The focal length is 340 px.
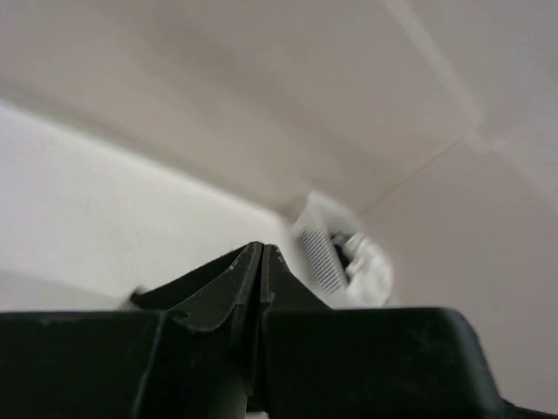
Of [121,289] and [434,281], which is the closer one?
[121,289]

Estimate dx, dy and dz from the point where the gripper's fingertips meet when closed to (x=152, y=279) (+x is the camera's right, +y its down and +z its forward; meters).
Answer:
(-0.196, 0.092, 0.416)

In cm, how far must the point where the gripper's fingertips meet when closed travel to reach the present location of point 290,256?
76.6

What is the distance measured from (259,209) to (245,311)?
868 millimetres

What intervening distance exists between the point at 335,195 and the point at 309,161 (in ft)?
0.590

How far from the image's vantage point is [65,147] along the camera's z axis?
60.8 cm

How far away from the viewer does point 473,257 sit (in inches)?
32.60

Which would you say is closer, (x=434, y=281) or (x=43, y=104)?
(x=43, y=104)

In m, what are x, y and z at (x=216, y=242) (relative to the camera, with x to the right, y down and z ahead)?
(-0.121, 0.060, 0.736)

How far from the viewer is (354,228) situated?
1097mm

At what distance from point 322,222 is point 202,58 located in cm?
59.7

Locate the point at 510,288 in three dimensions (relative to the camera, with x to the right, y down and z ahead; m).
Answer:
(0.533, 0.166, 0.753)

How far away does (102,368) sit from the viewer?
1.22 inches

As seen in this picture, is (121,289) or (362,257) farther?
(362,257)

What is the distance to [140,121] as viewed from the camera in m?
0.691

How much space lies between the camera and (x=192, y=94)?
2.194ft

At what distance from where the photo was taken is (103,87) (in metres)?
0.622

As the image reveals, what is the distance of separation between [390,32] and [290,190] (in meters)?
0.453

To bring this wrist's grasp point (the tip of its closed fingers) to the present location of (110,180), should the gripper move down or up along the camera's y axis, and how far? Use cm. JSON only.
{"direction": "up", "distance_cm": 8.0}

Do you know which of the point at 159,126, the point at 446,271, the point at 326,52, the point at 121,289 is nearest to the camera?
the point at 121,289

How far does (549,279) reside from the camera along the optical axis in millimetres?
705

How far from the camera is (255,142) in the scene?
31.32 inches

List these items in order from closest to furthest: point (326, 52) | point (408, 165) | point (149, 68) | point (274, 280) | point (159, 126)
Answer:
point (274, 280)
point (149, 68)
point (326, 52)
point (159, 126)
point (408, 165)

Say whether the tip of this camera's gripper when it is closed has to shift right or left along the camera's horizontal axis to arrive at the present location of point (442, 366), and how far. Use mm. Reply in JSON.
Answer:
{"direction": "right", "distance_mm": 20}

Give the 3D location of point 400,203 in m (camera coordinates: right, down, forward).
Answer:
(0.385, -0.032, 1.021)

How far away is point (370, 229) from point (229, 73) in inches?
26.02

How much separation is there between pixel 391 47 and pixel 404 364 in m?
0.765
